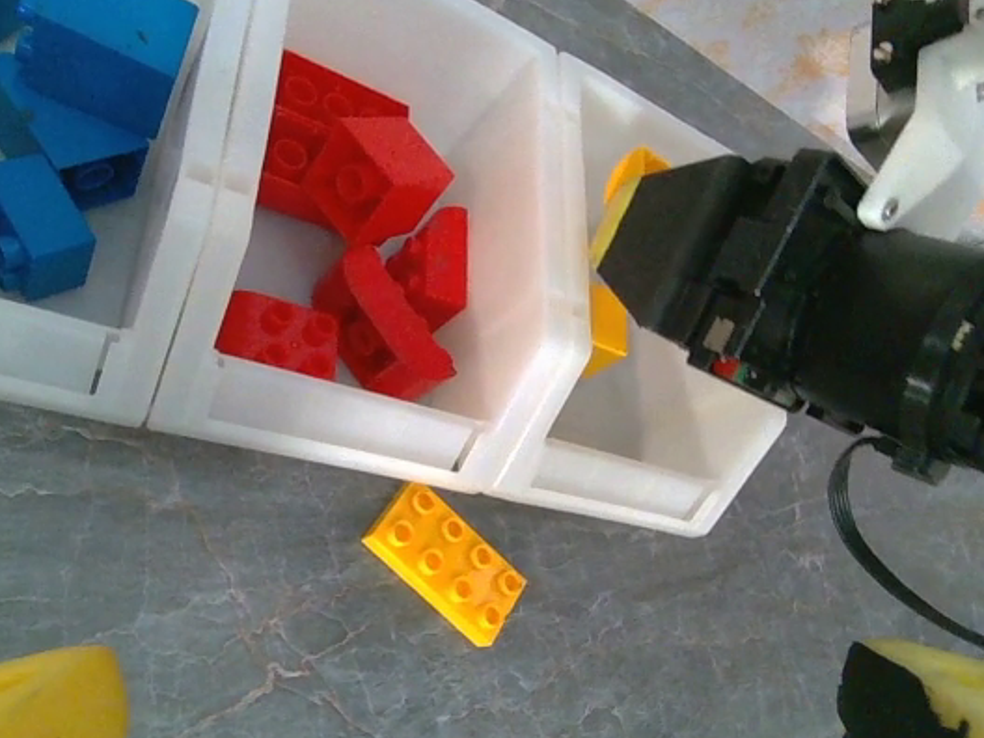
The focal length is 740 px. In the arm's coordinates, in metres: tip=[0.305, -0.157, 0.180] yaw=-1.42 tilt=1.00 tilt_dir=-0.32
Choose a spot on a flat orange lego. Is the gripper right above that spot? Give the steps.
Flat orange lego: at (444, 561)
Spot straight below the gripper: (165, 703)
Offset right in the image ≈ 0.093 m
Offset up in the image ≈ 0.051 m
Image right, in the arm's axes = (cos(yaw), sin(yaw)) = (cos(-1.42), sin(-1.42)) = (0.150, -0.989)
Image up, in the arm's axes = (-sin(yaw), cos(yaw)) = (0.989, 0.150)
Move = offset right · image right + offset up · image up = 0.093 · (0.150, -0.989) + 0.051 · (0.989, 0.150) = (0.064, -0.084) m
New position = tip + move = (0.305, -0.157) + (0.064, -0.084) = (0.369, -0.241) m
Distance to move = √(0.064² + (-0.084)²) = 0.106 m
Lined up (within 0.02 m)? 0.106 ≥ 0.02, so no
